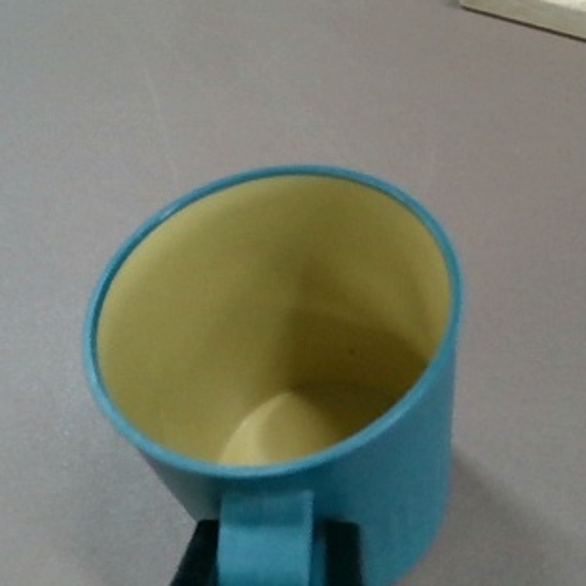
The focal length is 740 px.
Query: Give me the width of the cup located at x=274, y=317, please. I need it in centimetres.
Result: About 6.7 cm, judging by the image.
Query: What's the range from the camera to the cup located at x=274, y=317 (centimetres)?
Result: Its depth is about 21.1 cm.
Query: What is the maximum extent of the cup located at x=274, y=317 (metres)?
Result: It's 0.114 m long.
